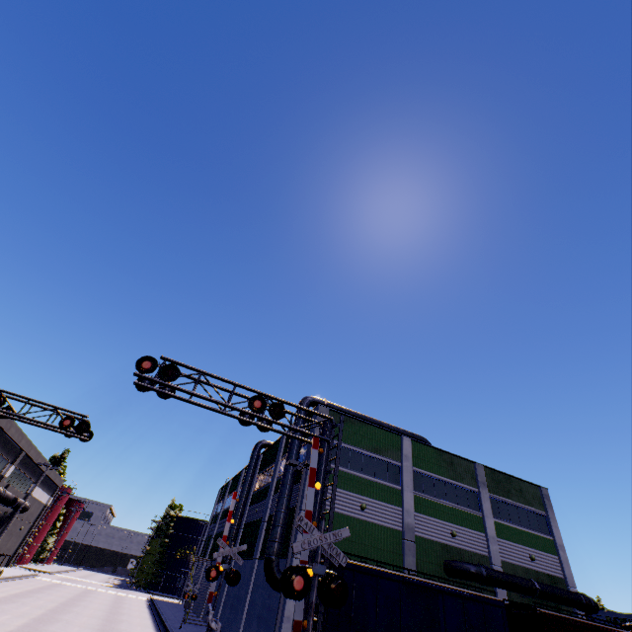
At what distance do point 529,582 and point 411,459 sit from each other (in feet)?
36.6

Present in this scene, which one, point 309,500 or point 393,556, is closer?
point 309,500

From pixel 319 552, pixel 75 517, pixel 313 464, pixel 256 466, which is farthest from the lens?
pixel 75 517

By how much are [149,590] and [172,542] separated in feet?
24.7

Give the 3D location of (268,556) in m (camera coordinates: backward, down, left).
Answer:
(-19.34, 14.72, 2.93)

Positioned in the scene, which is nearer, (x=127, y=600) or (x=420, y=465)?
(x=420, y=465)

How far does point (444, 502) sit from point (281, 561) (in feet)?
44.6

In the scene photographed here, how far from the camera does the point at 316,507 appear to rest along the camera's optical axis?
1130 cm

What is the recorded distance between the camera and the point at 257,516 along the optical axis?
96.3 feet

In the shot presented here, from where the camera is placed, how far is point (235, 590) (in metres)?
26.8

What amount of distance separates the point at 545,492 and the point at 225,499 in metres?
40.4

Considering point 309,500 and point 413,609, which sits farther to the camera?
point 413,609

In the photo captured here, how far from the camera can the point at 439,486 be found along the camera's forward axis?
26344 millimetres

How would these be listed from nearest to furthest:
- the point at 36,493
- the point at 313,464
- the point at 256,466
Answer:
the point at 313,464
the point at 256,466
the point at 36,493

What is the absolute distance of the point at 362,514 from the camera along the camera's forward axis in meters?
22.3

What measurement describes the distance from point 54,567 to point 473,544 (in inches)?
3448

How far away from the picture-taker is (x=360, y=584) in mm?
15281

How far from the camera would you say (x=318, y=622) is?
9.33m

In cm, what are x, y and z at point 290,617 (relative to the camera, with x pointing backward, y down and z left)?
(-1731, 1653, 138)

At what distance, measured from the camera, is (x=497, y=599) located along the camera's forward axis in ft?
57.6

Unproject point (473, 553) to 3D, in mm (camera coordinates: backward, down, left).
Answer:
(-24094, 18108, -12009)

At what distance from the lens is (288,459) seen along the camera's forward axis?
910 inches

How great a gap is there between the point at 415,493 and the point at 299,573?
19589mm
